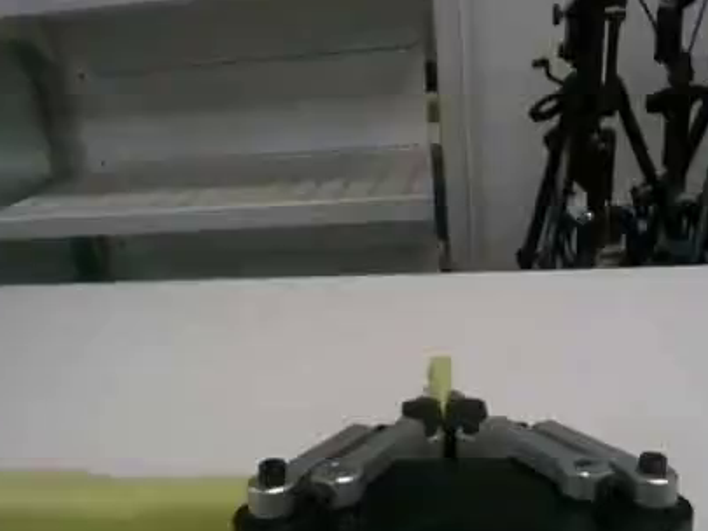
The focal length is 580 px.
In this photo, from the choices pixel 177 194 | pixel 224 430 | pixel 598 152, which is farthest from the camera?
pixel 177 194

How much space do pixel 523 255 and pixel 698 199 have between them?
40.4cm

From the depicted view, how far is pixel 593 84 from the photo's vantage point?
82.1cm

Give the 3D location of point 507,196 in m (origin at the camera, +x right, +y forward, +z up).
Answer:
(0.375, 1.381, 0.168)

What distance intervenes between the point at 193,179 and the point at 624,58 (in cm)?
97.2

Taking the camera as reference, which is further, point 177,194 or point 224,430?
point 177,194

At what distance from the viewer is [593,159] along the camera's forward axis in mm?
848

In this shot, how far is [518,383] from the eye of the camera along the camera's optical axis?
32.6cm

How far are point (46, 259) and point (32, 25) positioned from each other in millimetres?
509

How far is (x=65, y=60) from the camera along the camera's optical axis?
54.82 inches

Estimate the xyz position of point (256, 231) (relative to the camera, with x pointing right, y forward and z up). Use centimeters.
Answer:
(-22.6, 141.5, 7.9)

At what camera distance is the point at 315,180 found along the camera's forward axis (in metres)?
1.13

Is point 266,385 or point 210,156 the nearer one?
point 266,385

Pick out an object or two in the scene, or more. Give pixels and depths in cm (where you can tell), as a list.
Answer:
- shirt (41, 523)
- counter (651, 357): 32.8 cm

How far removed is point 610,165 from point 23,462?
2.689 feet

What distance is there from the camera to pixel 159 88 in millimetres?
1366

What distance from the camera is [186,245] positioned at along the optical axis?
57.73 inches

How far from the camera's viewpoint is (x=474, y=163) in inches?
53.02
